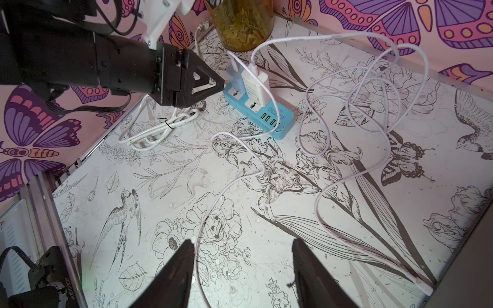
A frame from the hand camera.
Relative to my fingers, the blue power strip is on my right.
